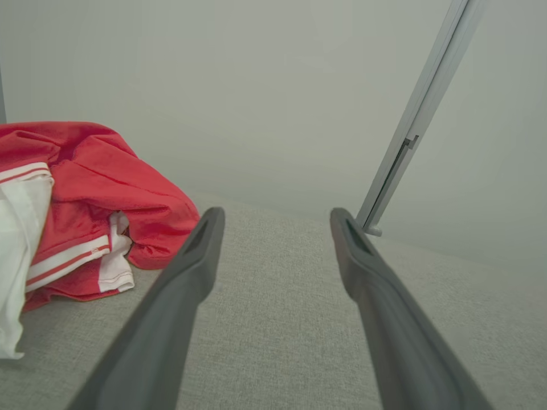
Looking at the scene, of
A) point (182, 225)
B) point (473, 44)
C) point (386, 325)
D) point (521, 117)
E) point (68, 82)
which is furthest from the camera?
point (68, 82)

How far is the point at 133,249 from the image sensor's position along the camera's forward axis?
10.91 inches

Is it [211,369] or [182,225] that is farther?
[182,225]

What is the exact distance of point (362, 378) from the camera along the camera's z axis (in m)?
0.225

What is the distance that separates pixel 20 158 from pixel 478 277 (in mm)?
582

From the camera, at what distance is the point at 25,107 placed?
70.5 cm

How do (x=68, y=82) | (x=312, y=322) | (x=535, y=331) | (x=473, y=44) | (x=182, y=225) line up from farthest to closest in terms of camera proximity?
(x=68, y=82), (x=473, y=44), (x=535, y=331), (x=182, y=225), (x=312, y=322)

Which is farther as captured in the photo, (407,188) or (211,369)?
(407,188)

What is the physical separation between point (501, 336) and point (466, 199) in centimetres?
49.6

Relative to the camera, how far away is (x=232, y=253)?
326 mm

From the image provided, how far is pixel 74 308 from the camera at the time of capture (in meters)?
0.225

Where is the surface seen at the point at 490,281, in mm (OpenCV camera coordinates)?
(337, 120, 414)

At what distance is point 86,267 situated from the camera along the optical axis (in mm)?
254

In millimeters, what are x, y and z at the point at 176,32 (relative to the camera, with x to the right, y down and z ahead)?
(-210, -372, 592)

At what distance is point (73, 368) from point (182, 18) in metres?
0.641

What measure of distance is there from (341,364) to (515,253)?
0.826 meters

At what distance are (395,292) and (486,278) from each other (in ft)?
1.560

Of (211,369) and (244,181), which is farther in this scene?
(244,181)

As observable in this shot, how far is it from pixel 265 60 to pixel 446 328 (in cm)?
58.2

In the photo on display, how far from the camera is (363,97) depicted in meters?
0.614

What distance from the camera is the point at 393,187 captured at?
2.330ft

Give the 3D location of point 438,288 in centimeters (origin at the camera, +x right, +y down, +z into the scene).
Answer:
(21.8, 11.1, 35.9)

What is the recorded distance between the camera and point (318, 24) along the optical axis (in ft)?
1.837
